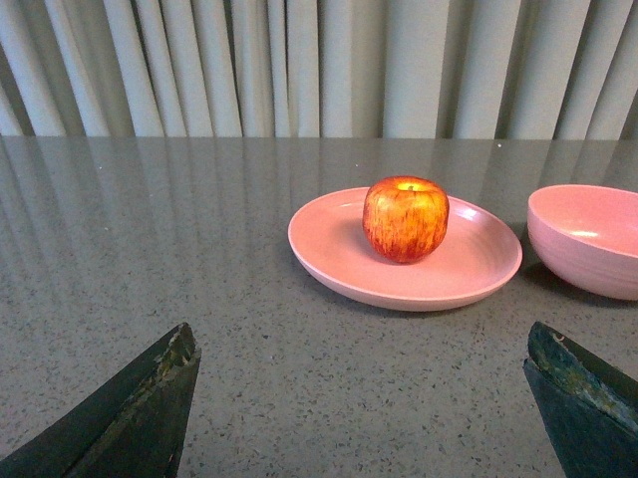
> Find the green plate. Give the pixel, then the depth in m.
no green plate in view
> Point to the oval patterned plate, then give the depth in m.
no oval patterned plate visible
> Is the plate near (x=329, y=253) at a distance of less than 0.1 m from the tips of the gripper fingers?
no
